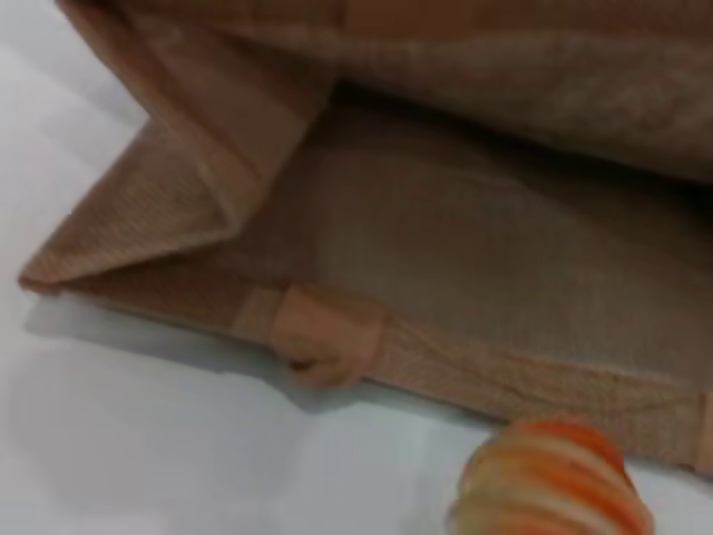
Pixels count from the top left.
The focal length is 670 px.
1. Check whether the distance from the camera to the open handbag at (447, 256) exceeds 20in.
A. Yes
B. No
B
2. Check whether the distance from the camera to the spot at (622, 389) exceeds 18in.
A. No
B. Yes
A
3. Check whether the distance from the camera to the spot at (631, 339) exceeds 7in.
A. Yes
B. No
A
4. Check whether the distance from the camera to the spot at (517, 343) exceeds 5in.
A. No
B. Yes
B
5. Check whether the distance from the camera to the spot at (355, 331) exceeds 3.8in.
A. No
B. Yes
B
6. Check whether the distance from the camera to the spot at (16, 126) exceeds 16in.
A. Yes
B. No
B
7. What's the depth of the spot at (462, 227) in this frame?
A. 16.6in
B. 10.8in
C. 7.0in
B
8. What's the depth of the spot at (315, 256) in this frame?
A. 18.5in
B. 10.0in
B
